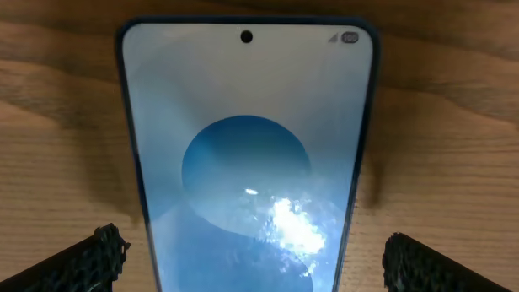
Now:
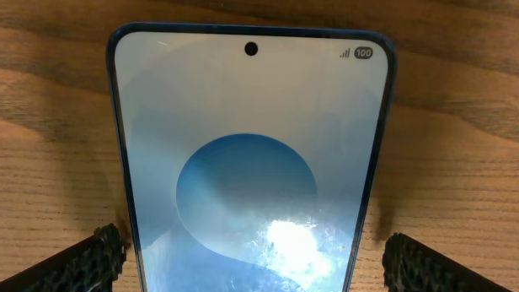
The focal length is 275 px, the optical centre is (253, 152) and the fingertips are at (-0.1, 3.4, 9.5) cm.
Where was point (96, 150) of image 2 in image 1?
[107, 135]
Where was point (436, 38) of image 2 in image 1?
[418, 22]
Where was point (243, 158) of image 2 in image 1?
[243, 138]
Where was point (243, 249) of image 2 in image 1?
[244, 224]
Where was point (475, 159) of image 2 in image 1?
[460, 137]
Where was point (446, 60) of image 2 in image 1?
[429, 42]
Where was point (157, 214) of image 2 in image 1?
[164, 192]
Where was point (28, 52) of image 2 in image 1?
[42, 46]
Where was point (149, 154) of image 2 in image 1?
[156, 136]
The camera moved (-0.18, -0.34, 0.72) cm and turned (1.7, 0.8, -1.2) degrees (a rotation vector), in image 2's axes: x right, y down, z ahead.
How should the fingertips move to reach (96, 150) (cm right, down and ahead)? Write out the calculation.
In image 1: (107, 135)
Lens distortion: small
Corrected for the turn = (107, 135) rotated by (-1.7, -0.8, 1.2) degrees = (103, 140)
Shift in y = 140 − 150 = -10 px
Pixels from centre = 140 − 152 = -12 px
Depth = (focal length × move down − pixels from centre × move ahead) / shift = (275 × (-0.34) − (-12) × 0.72) / (-10) = (-93.5 − (-8.64)) / (-10) = -84.86 / (-10) = 8.5 cm
Right of the camera = (x − centre x) × depth / focal length = (96 − 253) × 8.5 / 275 = -4.9 cm
Down from the camera = (y − centre y) × depth / focal length = (150 − 152) × 8.5 / 275 = -0.1 cm
From the fingertips = (right, down, depth) − fingertips = (-4.9, -0.1, 8.5) − (-0.1, 3.4, 9.5) = (-4.8, -3.5, -1.0) cm
Between the fingers? no
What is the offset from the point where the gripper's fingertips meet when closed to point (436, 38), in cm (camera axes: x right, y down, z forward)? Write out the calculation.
In image 1: (418, 22)
Lens distortion: small
Corrected for the turn = (418, 22) rotated by (-1.7, -0.8, 1.2) degrees = (413, 36)
Shift in x = 413 − 436 = -23 px
Pixels from centre = 413 − 253 = 160 px
Depth = (focal length × move right − pixels from centre × move ahead) / shift = (275 × (-0.18) − 160 × 0.72) / (-23) = (-49.5 − 115.2) / (-23) = -164.7 / (-23) = 7.2 cm
Right of the camera = (x − centre x) × depth / focal length = (436 − 253) × 7.2 / 275 = 4.8 cm
Down from the camera = (y − centre y) × depth / focal length = (38 − 152) × 7.2 / 275 = -3.0 cm
From the fingertips = (right, down, depth) − fingertips = (4.8, -3.0, 7.2) − (-0.1, 3.4, 9.5) = (4.9, -6.4, -2.3) cm
Between the fingers? no
